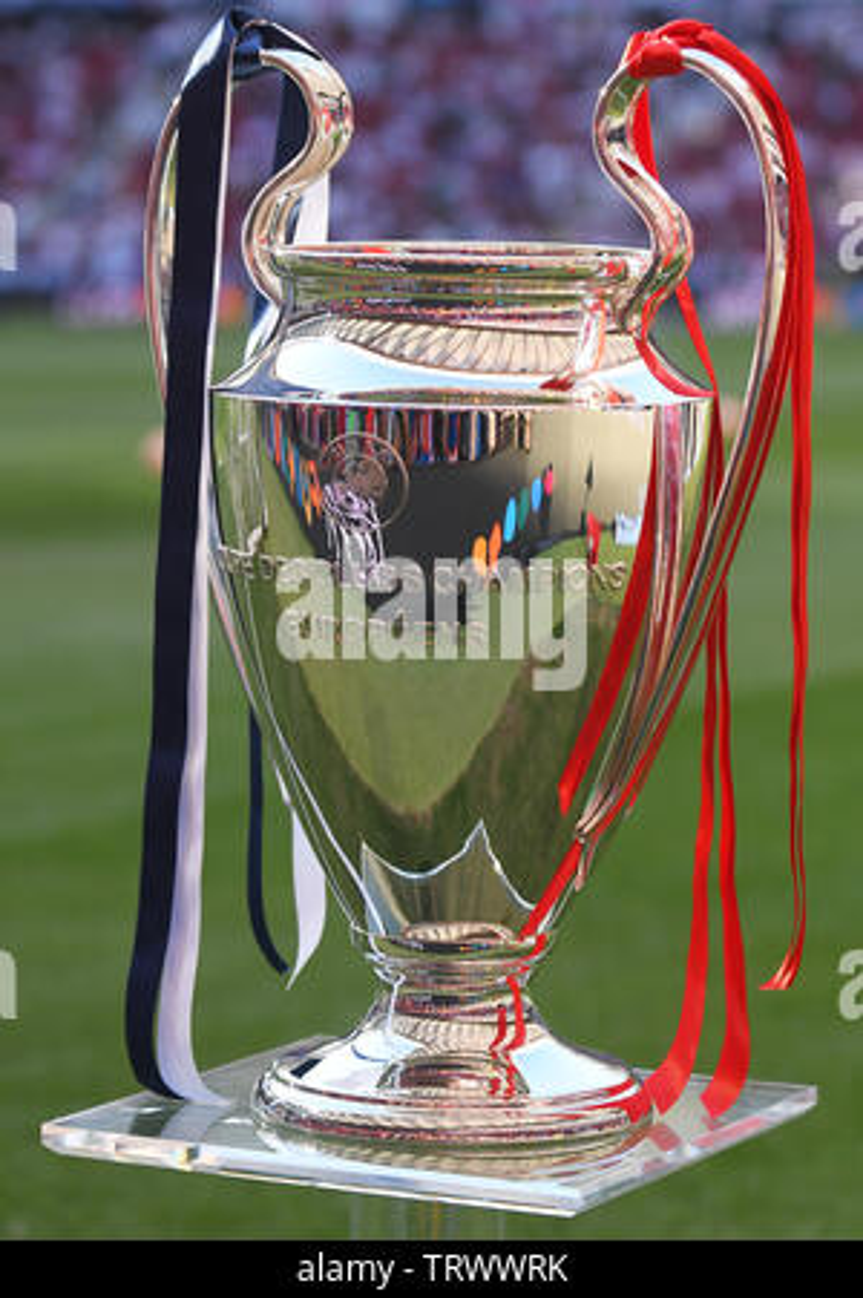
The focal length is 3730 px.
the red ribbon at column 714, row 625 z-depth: 8.2 feet
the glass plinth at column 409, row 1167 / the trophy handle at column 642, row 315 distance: 1.9 feet
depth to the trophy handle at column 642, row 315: 8.0 feet
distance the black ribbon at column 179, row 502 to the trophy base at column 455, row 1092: 1.4 feet
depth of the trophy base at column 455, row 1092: 8.0 feet
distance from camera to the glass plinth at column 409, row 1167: 7.7 feet
